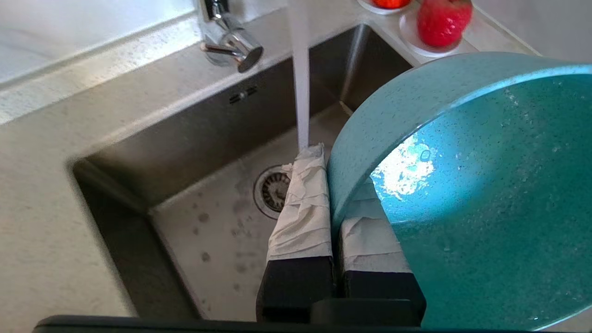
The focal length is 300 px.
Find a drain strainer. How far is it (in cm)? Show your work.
Position in the image: (272, 183)
Opposite edges: (264, 214), (276, 165)
Size in pixels = √((276 − 264)² + (214 − 165)²) = 50 px
Physical size ≈ 10.5 cm
Distance = focal length × physical size / size in pixels = 300 × 10.5 / 50 = 63.0 cm
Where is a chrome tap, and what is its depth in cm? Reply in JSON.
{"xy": [237, 46], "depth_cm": 37.5}
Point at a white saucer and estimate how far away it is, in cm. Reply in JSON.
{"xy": [408, 21], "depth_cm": 49.4}
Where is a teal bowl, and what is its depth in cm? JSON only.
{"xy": [498, 204], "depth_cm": 17.4}
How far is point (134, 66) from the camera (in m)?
0.435
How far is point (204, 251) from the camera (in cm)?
54.2
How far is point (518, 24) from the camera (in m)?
0.483
